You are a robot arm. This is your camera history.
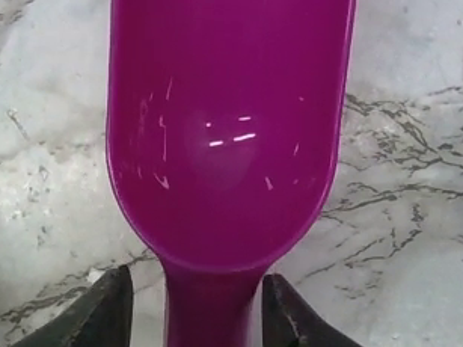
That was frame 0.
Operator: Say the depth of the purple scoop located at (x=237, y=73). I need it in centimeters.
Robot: About 14.2 cm.
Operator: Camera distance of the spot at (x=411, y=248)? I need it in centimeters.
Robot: About 18.6 cm.
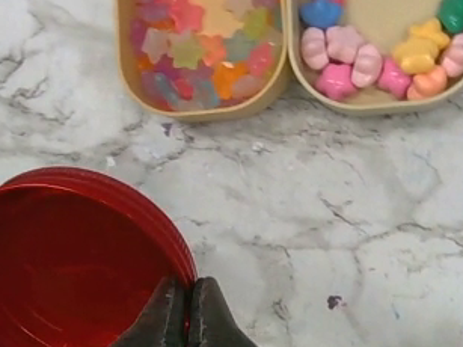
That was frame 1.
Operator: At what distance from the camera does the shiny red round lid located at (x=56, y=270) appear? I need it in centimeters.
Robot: About 15.2 cm.
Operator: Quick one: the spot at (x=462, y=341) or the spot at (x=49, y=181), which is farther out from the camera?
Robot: The spot at (x=462, y=341).
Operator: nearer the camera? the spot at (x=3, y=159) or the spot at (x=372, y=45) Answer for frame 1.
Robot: The spot at (x=372, y=45).
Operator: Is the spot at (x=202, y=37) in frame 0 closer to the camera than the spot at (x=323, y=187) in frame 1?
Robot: Yes.
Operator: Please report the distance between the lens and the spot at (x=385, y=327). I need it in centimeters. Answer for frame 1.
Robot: About 34.8 cm.
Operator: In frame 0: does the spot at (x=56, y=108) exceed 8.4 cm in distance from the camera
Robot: Yes.
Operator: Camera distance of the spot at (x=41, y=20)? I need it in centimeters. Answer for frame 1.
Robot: About 41.7 cm.
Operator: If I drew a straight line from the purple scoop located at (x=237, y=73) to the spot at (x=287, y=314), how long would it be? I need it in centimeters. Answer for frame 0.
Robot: About 5.9 cm.
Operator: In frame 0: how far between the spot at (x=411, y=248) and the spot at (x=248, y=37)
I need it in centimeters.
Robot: About 8.9 cm.
